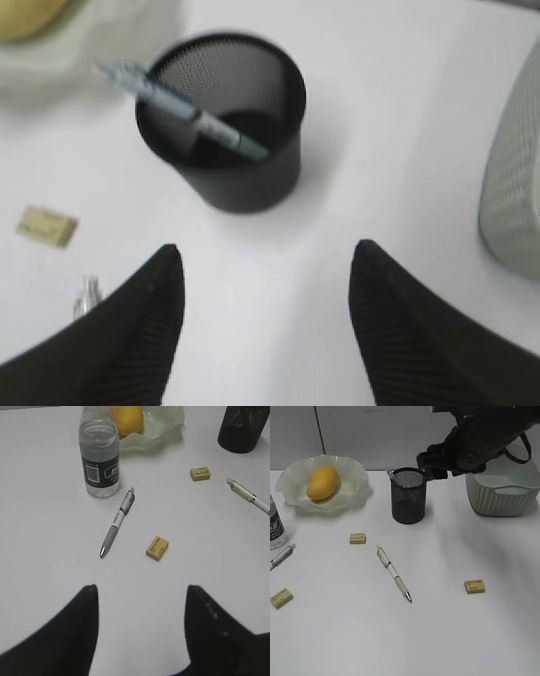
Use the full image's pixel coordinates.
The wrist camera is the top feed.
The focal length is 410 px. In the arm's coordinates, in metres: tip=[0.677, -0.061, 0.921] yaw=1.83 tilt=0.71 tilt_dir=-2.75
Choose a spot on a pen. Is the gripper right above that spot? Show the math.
Pen: pixel (181, 111)
Where the gripper would land: (290, 292)
Gap right in the image ≈ -0.053 m
Gap up in the image ≈ 0.093 m
Image right, in the arm's axes = (cos(yaw), sin(yaw)) = (cos(1.83), sin(1.83)) = (-0.256, 0.967)
Image up, in the arm's axes = (-sin(yaw), cos(yaw)) = (-0.967, -0.256)
Move = gap right · image right + gap up · image up = -0.053 · (-0.256, 0.967) + 0.093 · (-0.967, -0.256) = (-0.076, -0.075) m
New position = tip + move = (0.677, -0.061) + (-0.076, -0.075) = (0.601, -0.136) m
Length of the move = √((-0.076)² + (-0.075)²) = 0.107 m
Lined up (within 0.02 m)? 0.107 ≥ 0.02, so no
